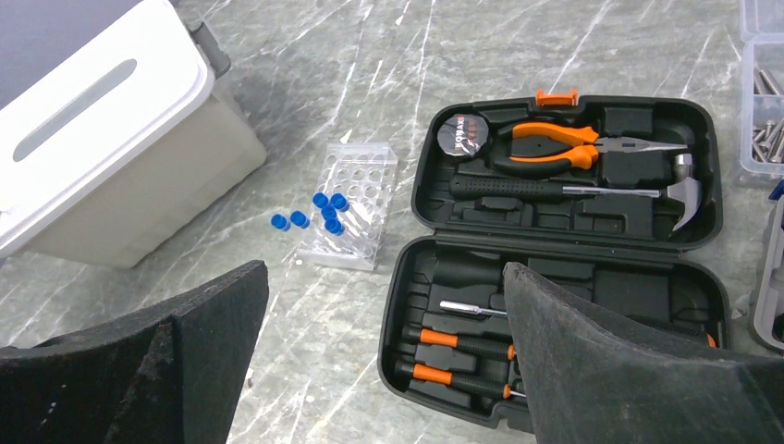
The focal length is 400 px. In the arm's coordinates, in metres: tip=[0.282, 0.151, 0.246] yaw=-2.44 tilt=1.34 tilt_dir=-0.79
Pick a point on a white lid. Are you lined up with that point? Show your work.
White lid: pixel (123, 90)
Going straight down, the gripper lands at: (476, 351)
Gap right in the picture ≈ -0.325 m
Gap up in the picture ≈ 0.259 m
Picture right, in the arm's axes = (cos(yaw), sin(yaw)) = (cos(-2.44), sin(-2.44)) = (-0.764, -0.645)
Picture up, in the arm's axes = (-sin(yaw), cos(yaw)) = (0.645, -0.764)
Move = gap right · picture right + gap up · picture up = -0.325 · (-0.764, -0.645) + 0.259 · (0.645, -0.764) = (0.415, 0.012) m
New position = tip + move = (0.282, 0.151) + (0.415, 0.012) = (0.697, 0.163) m
Distance to move = √(0.415² + 0.012²) = 0.415 m
Lined up (within 0.02 m)? 0.415 ≥ 0.02, so no
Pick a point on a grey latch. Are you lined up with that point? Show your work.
Grey latch: pixel (202, 36)
Going straight down, the gripper lands at: (476, 351)
Gap right in the picture ≈ -0.247 m
Gap up in the picture ≈ 0.321 m
Picture right, in the arm's axes = (cos(yaw), sin(yaw)) = (cos(-2.44), sin(-2.44)) = (-0.764, -0.645)
Picture up, in the arm's axes = (-sin(yaw), cos(yaw)) = (0.645, -0.764)
Move = gap right · picture right + gap up · picture up = -0.247 · (-0.764, -0.645) + 0.321 · (0.645, -0.764) = (0.396, -0.086) m
New position = tip + move = (0.282, 0.151) + (0.396, -0.086) = (0.678, 0.065) m
Distance to move = √(0.396² + (-0.086)²) = 0.405 m
Lined up (within 0.02 m)? 0.405 ≥ 0.02, so no
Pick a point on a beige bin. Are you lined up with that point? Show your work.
Beige bin: pixel (121, 161)
Going straight down, the gripper lands at: (476, 351)
Gap right in the picture ≈ -0.303 m
Gap up in the picture ≈ 0.171 m
Picture right, in the arm's axes = (cos(yaw), sin(yaw)) = (cos(-2.44), sin(-2.44)) = (-0.764, -0.645)
Picture up, in the arm's axes = (-sin(yaw), cos(yaw)) = (0.645, -0.764)
Move = gap right · picture right + gap up · picture up = -0.303 · (-0.764, -0.645) + 0.171 · (0.645, -0.764) = (0.342, 0.065) m
New position = tip + move = (0.282, 0.151) + (0.342, 0.065) = (0.624, 0.216) m
Distance to move = √(0.342² + 0.065²) = 0.348 m
Lined up (within 0.02 m)? 0.348 ≥ 0.02, so no
